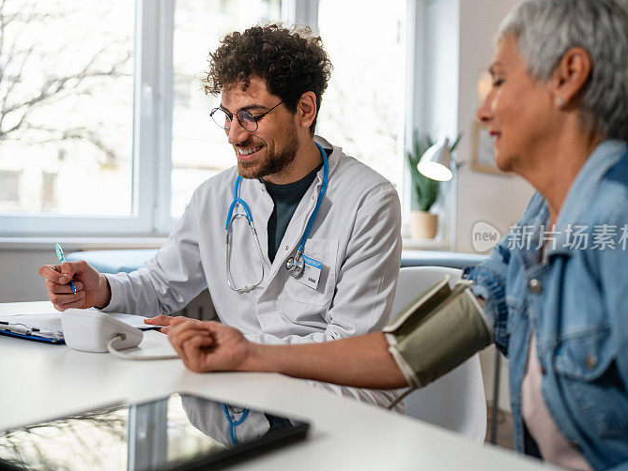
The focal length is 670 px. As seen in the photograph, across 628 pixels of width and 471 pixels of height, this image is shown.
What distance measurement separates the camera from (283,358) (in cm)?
105

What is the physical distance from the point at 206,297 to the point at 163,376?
137 cm

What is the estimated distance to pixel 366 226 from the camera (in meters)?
1.64

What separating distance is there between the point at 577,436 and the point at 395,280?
835 mm

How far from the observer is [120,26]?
334cm

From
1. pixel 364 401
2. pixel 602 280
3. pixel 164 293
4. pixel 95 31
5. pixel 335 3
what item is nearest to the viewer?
pixel 602 280

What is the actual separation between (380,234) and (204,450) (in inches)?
42.3

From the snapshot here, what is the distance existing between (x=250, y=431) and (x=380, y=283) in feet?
3.09

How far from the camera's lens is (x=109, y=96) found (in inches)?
130

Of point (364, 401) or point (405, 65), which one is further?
point (405, 65)

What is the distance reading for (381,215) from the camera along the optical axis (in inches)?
65.8

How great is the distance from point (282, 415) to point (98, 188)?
2.82 m

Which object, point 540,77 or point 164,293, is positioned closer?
point 540,77

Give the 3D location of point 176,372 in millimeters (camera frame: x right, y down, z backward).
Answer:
(-211, 210, -1025)

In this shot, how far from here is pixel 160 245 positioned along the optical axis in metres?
3.25

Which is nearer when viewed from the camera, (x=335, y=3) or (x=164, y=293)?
(x=164, y=293)

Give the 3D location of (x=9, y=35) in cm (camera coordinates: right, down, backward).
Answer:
(-139, -91, -303)

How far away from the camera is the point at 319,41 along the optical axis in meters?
2.03

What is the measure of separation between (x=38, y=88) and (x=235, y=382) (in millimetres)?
2610

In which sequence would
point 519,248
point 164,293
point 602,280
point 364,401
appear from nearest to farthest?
1. point 602,280
2. point 519,248
3. point 364,401
4. point 164,293

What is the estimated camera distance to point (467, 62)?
449cm

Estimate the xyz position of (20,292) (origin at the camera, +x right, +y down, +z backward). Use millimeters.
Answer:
(-1268, 245, -2868)

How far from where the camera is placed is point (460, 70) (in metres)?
4.45
